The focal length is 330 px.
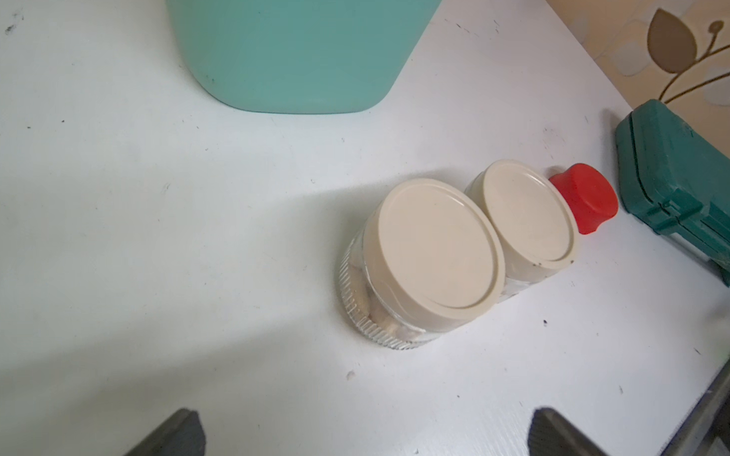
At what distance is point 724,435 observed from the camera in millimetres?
290

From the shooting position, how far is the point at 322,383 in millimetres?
192

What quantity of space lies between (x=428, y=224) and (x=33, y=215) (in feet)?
0.69

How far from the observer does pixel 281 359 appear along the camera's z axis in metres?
0.19

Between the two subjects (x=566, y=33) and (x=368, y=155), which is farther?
(x=566, y=33)

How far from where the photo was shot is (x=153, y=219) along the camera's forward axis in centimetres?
19.9

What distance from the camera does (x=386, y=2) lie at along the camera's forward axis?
215 millimetres

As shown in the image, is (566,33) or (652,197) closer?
(652,197)

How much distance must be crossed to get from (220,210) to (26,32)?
0.17m

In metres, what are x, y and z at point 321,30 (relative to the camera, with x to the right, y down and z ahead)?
(-0.028, -0.119, 0.217)

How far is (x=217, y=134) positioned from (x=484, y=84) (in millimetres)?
333

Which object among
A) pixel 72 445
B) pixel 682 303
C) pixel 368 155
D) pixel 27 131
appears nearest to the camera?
pixel 72 445

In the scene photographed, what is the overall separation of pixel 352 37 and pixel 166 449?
9.11 inches

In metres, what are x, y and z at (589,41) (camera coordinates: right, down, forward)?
(0.459, -0.356, 0.686)

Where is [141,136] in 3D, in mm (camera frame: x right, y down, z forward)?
(-146, -55, 220)

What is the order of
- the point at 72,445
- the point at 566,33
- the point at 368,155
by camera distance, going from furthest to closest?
the point at 566,33 → the point at 368,155 → the point at 72,445

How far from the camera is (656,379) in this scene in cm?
29.8

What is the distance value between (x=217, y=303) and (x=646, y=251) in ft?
1.52

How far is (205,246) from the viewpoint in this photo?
0.20 meters

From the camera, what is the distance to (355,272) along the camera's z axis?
0.640 ft

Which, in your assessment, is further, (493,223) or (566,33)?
(566,33)

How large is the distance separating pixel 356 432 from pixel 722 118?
0.75m

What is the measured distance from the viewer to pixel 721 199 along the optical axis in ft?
1.34
